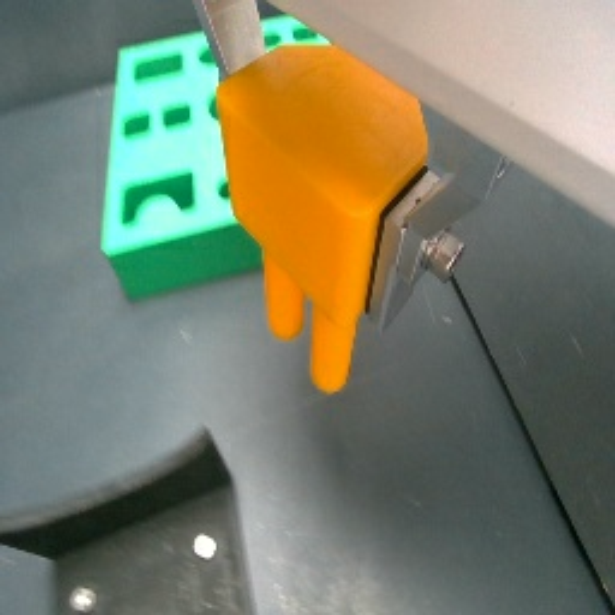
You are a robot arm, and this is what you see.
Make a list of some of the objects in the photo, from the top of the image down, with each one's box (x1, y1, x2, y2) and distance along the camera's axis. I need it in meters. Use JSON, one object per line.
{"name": "green block with holes", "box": [101, 17, 324, 298], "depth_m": 0.301}
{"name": "black plastic part", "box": [0, 432, 252, 615], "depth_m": 0.242}

